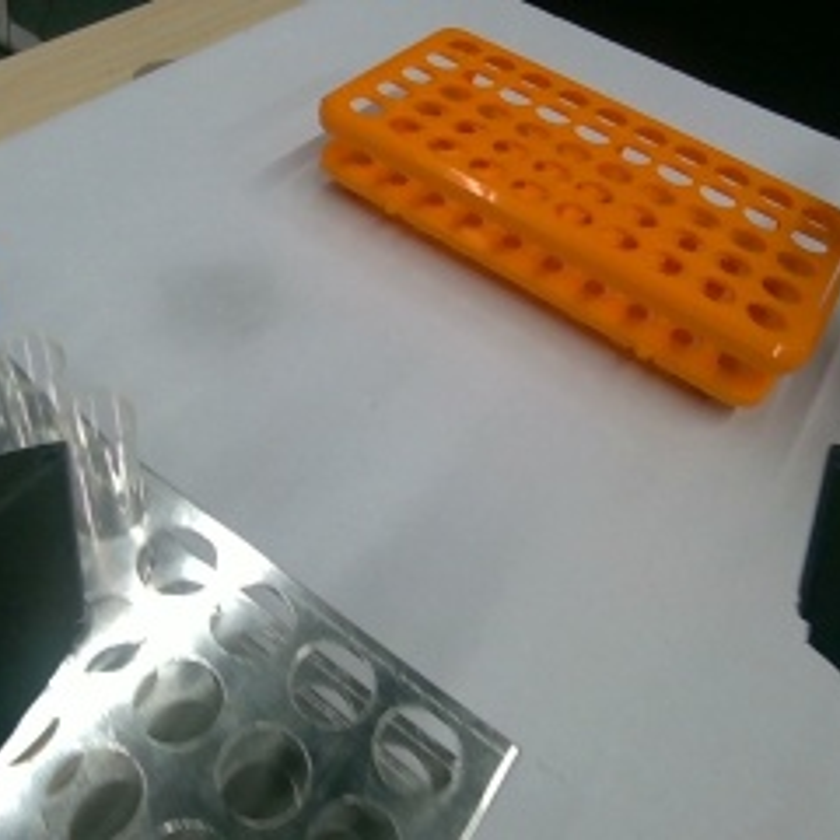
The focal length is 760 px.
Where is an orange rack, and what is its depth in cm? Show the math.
Location: (684, 253)
Opposite edges: (345, 87), (824, 327)
Size in the image = sqrt((824 - 345)^2 + (327 - 87)^2) = 536 px
True size ≈ 23.9 cm
Distance from the camera = focal length * true size / size in the image = 760 * 23.9 / 536 = 33.9 cm
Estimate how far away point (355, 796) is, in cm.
15.3
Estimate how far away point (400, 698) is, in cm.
16.8
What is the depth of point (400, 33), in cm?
50.9
